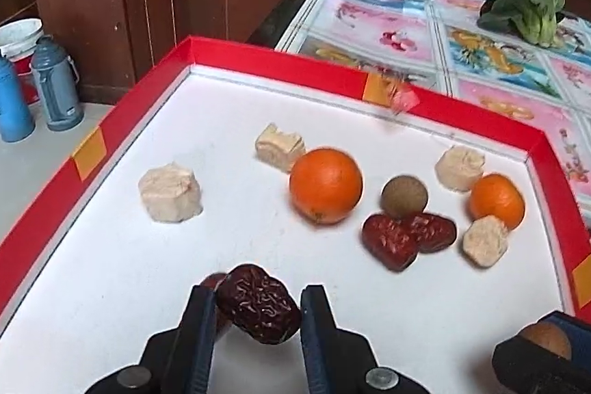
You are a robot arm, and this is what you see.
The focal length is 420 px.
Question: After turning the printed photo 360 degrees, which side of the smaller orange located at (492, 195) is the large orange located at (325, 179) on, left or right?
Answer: Left.

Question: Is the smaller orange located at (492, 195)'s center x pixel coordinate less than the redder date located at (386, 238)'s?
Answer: No.

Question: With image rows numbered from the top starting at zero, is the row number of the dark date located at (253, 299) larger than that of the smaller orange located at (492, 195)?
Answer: Yes.

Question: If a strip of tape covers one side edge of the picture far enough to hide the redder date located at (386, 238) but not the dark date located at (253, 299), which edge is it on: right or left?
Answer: Right.

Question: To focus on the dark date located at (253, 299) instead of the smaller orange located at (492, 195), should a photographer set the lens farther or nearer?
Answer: Nearer.

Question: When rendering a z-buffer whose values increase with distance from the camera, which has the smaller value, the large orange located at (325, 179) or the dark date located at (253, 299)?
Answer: The dark date.

